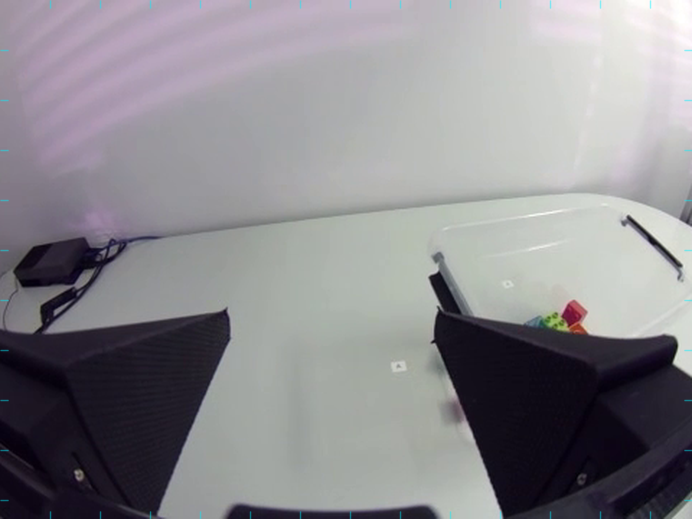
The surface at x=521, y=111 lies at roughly fifty-nine centimetres from the camera.
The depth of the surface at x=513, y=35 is forty-eight centimetres.
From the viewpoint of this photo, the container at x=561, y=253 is fifty-three centimetres away.
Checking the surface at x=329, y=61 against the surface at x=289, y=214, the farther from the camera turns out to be the surface at x=289, y=214.
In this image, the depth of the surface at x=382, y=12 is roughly forty-five centimetres.
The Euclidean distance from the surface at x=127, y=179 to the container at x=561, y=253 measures ninety-one centimetres.
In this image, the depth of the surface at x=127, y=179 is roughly fifty-nine centimetres.
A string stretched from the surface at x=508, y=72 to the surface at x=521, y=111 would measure nine centimetres.
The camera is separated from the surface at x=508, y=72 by fifty-three centimetres.
